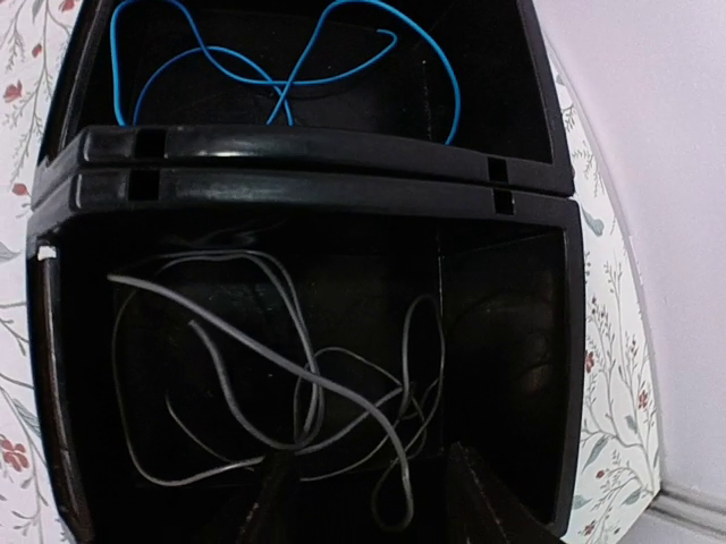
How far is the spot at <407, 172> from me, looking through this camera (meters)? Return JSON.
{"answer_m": 0.092}
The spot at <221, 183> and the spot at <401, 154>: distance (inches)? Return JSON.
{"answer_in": 1.7}
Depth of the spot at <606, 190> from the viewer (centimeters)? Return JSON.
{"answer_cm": 23.6}
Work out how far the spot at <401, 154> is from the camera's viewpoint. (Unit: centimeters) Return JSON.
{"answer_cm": 9.2}
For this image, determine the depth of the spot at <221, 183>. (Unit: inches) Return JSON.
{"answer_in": 3.0}
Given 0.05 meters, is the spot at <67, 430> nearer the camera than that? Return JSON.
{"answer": false}
